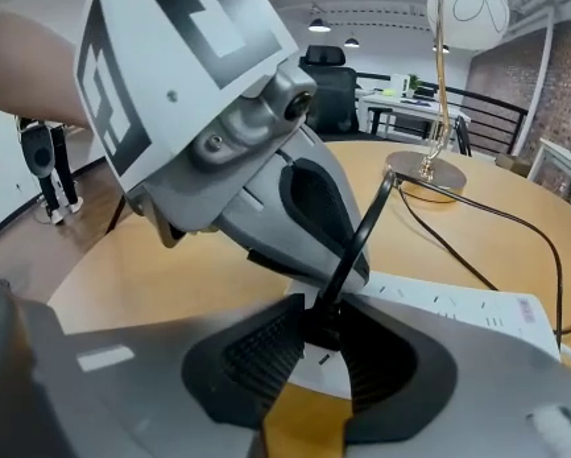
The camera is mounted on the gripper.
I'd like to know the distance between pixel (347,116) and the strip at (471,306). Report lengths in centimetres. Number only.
165.2
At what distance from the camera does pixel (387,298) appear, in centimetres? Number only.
12.9
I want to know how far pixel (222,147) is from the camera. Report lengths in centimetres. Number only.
9.1
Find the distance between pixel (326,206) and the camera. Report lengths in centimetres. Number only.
13.5
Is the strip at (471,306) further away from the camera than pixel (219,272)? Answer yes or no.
no
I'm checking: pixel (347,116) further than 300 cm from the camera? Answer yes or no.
no
